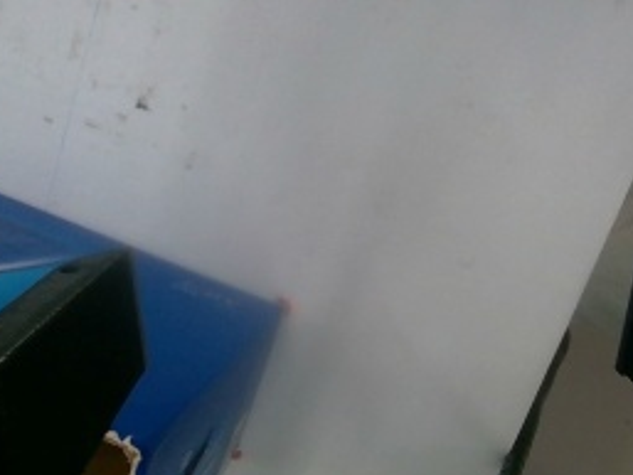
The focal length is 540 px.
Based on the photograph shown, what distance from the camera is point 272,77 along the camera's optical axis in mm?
287

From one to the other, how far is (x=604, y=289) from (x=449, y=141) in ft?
0.69

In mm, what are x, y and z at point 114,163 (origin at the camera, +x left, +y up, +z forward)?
(114, 42, 305)

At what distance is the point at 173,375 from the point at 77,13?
21.9 cm

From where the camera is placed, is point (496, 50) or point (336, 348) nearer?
point (496, 50)

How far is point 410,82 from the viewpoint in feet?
0.91

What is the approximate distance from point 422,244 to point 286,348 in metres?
0.10

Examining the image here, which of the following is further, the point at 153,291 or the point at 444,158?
the point at 444,158

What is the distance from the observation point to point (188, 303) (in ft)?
0.85

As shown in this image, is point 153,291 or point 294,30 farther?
point 294,30

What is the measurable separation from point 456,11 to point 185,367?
0.700ft

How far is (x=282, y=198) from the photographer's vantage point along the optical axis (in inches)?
11.53

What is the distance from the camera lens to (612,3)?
25.8 centimetres

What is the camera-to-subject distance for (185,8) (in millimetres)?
290

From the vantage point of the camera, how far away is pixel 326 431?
30.3 centimetres

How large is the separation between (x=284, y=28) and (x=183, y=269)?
0.463ft

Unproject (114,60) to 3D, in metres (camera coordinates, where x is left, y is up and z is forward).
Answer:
(0.111, 0.098, 0.299)

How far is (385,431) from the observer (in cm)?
29.7

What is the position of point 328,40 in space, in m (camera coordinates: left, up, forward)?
(-0.007, 0.102, 0.281)

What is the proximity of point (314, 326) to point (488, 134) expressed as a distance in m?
0.14

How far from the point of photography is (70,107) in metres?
0.31
